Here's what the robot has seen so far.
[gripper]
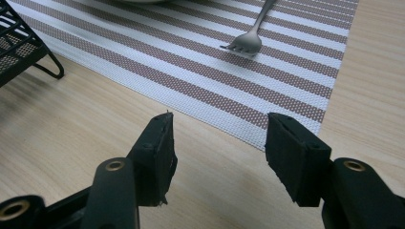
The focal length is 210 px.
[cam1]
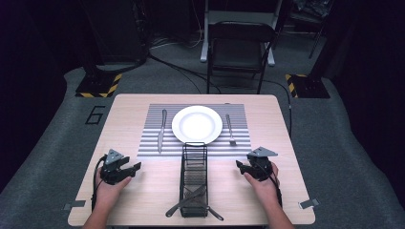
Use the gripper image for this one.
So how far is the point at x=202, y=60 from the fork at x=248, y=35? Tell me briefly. Estimated: 4.9 cm.
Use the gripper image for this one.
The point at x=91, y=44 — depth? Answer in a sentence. I'd estimate 19.0 cm.
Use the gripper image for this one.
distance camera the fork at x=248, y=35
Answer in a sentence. That's 18.4 cm.
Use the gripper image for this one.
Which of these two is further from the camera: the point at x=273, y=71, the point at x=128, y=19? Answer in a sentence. It would be the point at x=128, y=19.
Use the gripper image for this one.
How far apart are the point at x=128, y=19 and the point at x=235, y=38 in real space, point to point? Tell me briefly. About 11.2 cm, straight-line.
